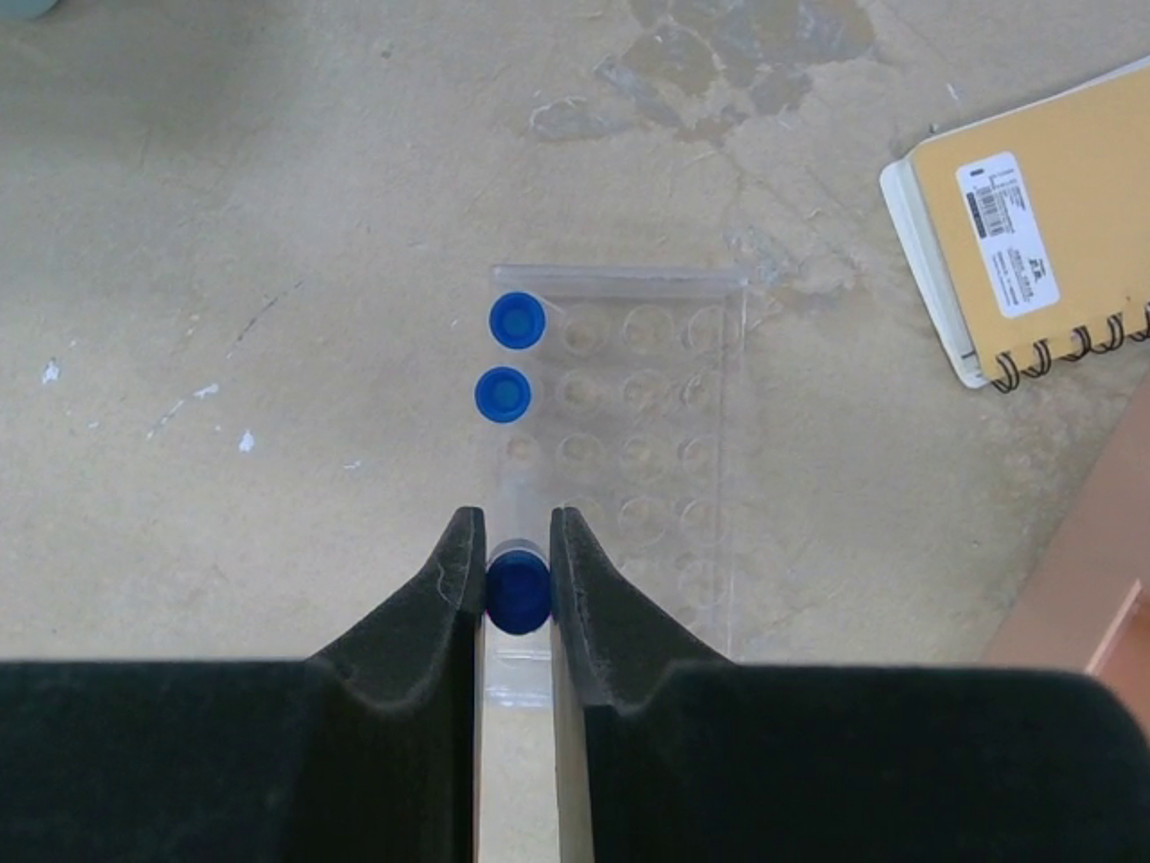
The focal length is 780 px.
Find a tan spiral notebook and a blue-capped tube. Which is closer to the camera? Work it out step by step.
Tan spiral notebook: at (1093, 216), depth: about 24.6 cm
Blue-capped tube: at (518, 594), depth: about 12.8 cm
Comparison: 12.8 < 24.6
Closer to the camera: blue-capped tube
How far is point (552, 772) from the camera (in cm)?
27.4
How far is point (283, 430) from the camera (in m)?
0.27
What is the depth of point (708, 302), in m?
0.26
